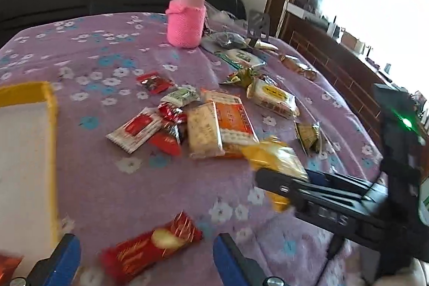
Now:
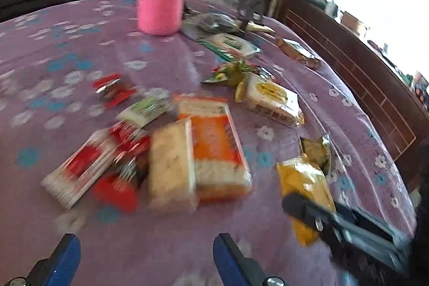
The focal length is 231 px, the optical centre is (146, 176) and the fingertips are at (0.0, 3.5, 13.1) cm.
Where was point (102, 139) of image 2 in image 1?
[150, 112]
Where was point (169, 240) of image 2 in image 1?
[205, 180]
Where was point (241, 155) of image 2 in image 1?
[252, 130]
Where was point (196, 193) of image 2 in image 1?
[223, 147]
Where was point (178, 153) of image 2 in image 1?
[208, 122]
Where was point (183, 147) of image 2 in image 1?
[212, 118]
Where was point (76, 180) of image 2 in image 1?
[134, 137]
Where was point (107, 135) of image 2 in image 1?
[154, 110]
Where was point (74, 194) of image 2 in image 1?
[133, 146]
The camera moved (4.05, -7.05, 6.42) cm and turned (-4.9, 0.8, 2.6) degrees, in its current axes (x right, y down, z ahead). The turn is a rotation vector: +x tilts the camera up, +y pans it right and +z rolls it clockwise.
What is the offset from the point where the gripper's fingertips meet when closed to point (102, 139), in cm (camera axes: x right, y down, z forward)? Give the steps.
Same point in image 1: (150, 112)
Lens distortion: small
With the camera's turn undone = (150, 112) rotated by (4.9, -0.8, -2.6) degrees = (143, 90)
Disparity in y = 90 - 139 = -49 px
Pixels from centre = 90 - 176 = -86 px
Depth = (focal length · move down - pixels from centre · move ahead) / disparity = (231 · (-7.05) - (-86) · 6.42) / (-49) = (-1628.55 - (-552.12)) / (-49) = -1076.43 / (-49) = 22.0 cm
Right of the camera = (x - centre x) · depth / focal length = (102 - 146) · 22.0 / 231 = -4.2 cm
Down from the camera = (y - centre y) · depth / focal length = (139 - 176) · 22.0 / 231 = -3.5 cm
Offset = (right, down, depth) - fingertips = (-4.2, -3.5, 22.0) - (0.0, 3.5, 13.1) = (-4.2, -7.0, 8.9) cm
Is that point where the fingertips would close? no
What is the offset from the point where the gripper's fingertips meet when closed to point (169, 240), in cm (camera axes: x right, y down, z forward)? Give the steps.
Same point in image 1: (205, 180)
Lens distortion: small
With the camera's turn undone = (205, 180) rotated by (4.9, -0.8, -2.6) degrees = (201, 158)
Disparity in y = 158 - 240 = -82 px
Pixels from centre = 158 - 176 = -18 px
Depth = (focal length · move down - pixels from centre · move ahead) / disparity = (231 · (-7.05) - (-18) · 6.42) / (-82) = (-1628.55 - (-115.56)) / (-82) = -1512.99 / (-82) = 18.5 cm
Right of the camera ≈ 1.9 cm
Down from the camera ≈ 5.3 cm
Offset = (right, down, depth) - fingertips = (1.9, 5.3, 18.5) - (0.0, 3.5, 13.1) = (1.9, 1.8, 5.4) cm
Is that point where the fingertips would close? no
